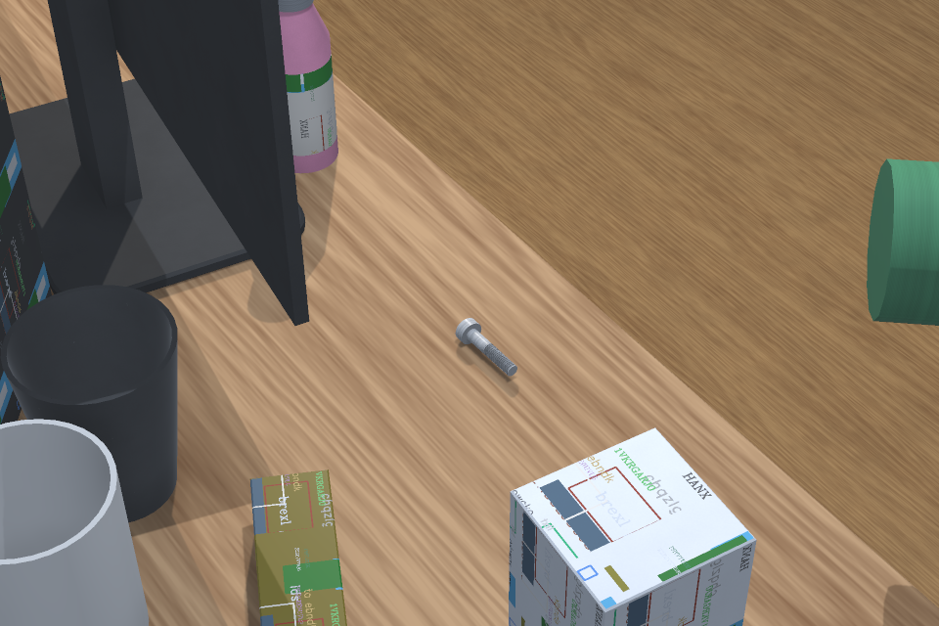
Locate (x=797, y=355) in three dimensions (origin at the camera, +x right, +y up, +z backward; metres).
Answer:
(0.436, -0.057, -2.237)

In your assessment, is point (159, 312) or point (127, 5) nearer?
point (159, 312)

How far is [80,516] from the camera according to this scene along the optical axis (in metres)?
0.872

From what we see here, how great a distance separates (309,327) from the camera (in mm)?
1040

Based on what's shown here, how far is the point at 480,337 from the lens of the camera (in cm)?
101.5

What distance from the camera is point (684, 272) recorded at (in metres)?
2.363

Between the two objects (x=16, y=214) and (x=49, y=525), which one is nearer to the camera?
(x=49, y=525)

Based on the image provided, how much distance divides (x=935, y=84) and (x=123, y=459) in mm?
2084

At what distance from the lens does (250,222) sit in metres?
0.876

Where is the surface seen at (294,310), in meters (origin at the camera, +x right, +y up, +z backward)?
(-0.089, 0.001, -0.854)

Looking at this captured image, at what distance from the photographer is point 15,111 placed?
121.2 cm

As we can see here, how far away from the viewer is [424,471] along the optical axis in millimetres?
951

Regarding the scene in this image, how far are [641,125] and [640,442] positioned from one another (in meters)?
1.958

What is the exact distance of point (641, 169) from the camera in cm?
253.8

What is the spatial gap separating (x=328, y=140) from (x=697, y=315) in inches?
48.25

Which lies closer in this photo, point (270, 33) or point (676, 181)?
point (270, 33)

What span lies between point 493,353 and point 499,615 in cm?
18.7
